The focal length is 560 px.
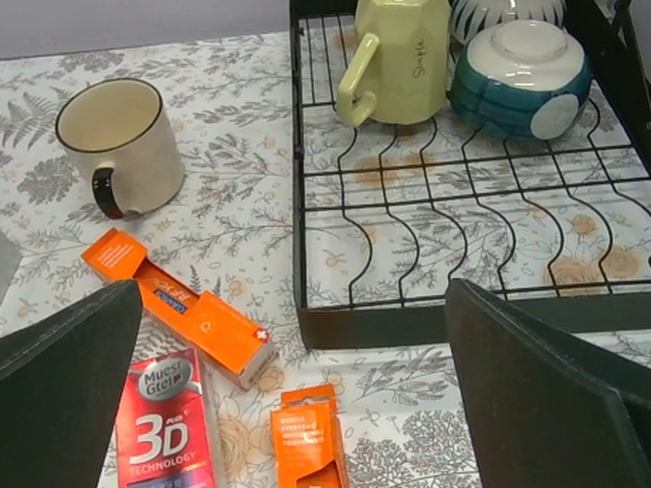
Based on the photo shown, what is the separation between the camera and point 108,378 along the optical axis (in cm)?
12.4

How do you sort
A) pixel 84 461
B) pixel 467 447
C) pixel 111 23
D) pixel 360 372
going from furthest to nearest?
pixel 111 23 > pixel 360 372 > pixel 467 447 > pixel 84 461

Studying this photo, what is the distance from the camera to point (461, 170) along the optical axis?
481 millimetres

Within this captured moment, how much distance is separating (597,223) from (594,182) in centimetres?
4.0

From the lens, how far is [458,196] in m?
0.462

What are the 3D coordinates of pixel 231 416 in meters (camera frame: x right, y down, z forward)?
(-0.064, 0.116, 0.378)

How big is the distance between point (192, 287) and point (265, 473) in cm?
15.5

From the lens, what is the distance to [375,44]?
0.437 meters

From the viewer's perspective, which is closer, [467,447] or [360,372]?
[467,447]

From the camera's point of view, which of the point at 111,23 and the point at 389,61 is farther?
the point at 111,23

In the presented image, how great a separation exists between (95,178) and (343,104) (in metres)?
0.206

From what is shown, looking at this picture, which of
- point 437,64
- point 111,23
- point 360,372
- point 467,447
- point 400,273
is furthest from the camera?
point 111,23

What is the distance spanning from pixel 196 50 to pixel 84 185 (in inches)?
8.61

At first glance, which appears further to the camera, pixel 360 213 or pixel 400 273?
pixel 360 213

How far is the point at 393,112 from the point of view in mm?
486

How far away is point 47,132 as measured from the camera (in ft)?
1.840

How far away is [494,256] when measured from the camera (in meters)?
0.434

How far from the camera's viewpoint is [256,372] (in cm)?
38.1

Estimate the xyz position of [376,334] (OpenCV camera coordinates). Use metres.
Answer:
(0.032, 0.057, 0.361)

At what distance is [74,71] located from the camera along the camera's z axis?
2.042 ft

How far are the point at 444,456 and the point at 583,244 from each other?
0.194 meters

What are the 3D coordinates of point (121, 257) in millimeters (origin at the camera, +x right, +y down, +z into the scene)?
(-156, 10, 419)

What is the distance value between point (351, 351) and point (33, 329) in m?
0.313
